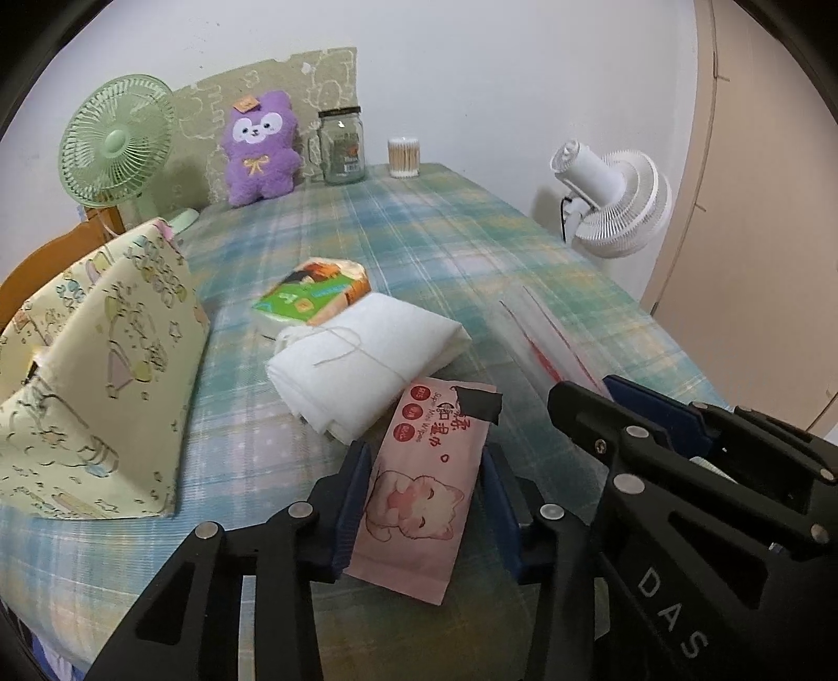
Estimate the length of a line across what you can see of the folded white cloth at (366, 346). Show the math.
Physical size: about 8.4 cm
Endpoints: (289, 410), (416, 305)
Size in the image = sqrt((416 - 289)^2 + (410 - 305)^2) = 165 px
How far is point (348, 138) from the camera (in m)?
0.415
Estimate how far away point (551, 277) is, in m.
0.252
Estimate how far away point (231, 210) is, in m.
0.429
